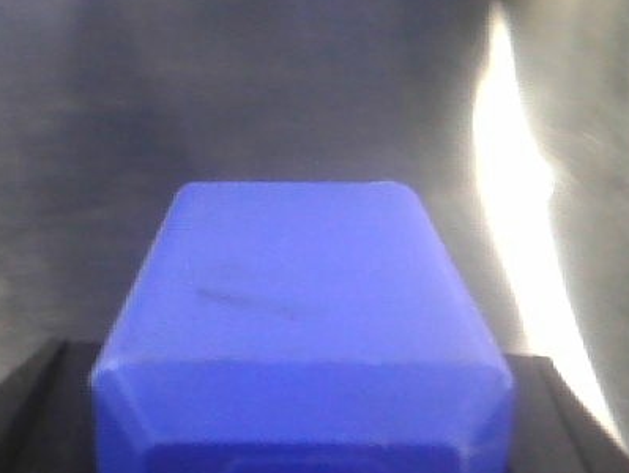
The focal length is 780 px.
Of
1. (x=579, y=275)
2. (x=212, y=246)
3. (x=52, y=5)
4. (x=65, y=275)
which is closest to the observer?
(x=212, y=246)

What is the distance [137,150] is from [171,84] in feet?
0.137

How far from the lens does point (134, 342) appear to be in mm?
82

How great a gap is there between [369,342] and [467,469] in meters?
0.016

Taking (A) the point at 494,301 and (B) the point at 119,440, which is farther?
(A) the point at 494,301

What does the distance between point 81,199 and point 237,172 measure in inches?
2.57

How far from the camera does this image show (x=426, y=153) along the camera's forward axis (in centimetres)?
35.2

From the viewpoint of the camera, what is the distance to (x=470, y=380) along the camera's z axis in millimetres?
80

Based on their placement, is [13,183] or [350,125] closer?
[13,183]

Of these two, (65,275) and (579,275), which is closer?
(65,275)

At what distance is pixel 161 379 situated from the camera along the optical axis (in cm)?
7.8

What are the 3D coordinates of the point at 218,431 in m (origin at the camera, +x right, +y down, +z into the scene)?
(-0.009, 0.019, 0.076)

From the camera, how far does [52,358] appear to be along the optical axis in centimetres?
10.3

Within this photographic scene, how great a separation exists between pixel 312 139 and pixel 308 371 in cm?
27.3

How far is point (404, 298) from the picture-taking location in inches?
3.69

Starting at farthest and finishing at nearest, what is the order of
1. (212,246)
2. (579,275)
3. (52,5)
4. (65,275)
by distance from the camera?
(52,5)
(579,275)
(65,275)
(212,246)

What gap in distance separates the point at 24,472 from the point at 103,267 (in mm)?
218

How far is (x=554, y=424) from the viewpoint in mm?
93

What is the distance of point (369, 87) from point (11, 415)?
303mm

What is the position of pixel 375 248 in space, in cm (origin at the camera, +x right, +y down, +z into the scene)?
(0.8, 0.2, 10.8)

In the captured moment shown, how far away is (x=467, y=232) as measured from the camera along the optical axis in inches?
13.07

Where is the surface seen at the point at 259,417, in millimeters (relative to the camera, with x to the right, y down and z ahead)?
(-5, 18, 77)

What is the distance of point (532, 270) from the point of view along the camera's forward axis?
32.6 centimetres
